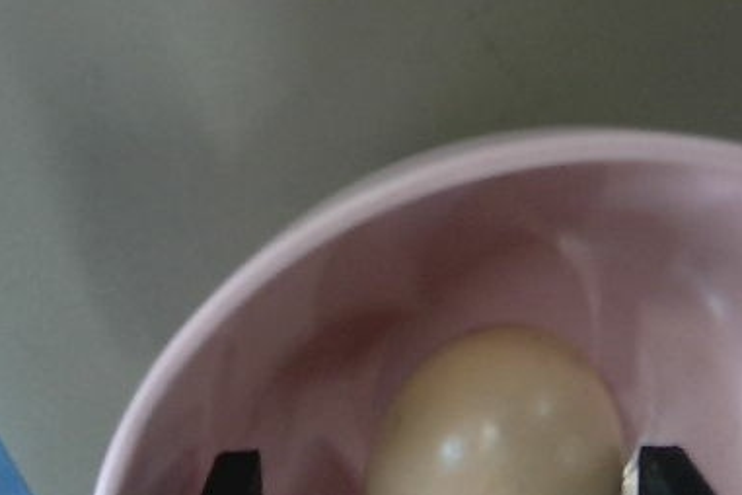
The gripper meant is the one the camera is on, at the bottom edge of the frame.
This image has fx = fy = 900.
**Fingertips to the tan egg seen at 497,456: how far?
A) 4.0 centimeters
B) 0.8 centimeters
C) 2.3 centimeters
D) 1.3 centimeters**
C

